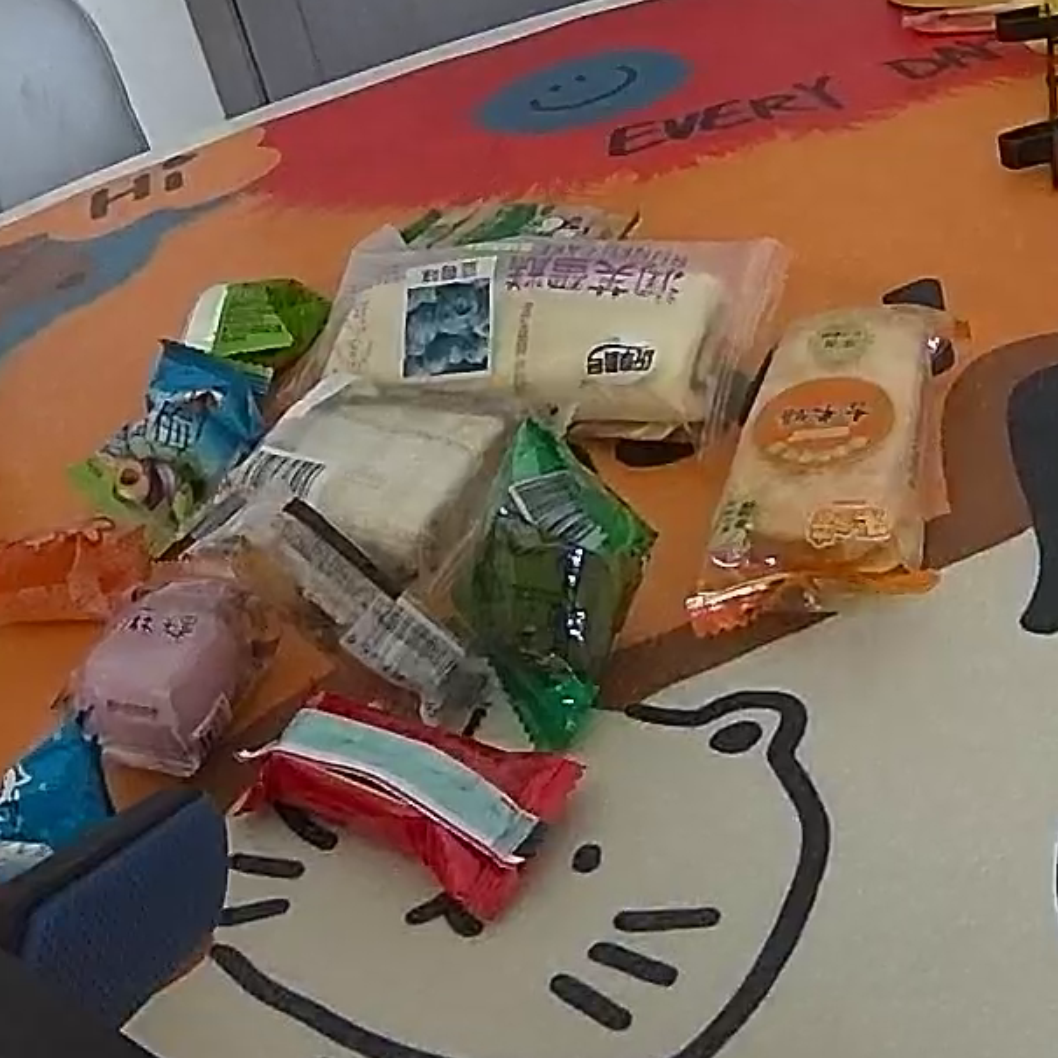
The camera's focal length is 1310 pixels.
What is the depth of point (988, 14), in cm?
52.0
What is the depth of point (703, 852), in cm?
22.7
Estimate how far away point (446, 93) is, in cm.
57.7
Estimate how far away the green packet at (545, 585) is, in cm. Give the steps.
Actual size ≈ 3.2 cm
Opposite edges: (470, 558), (626, 615)
Apparent size = √((626 − 470)² + (615 − 558)²) = 166 px
Distance = focal length × actual size / apparent size = 1310 × 3.2 / 166 = 25.3 cm
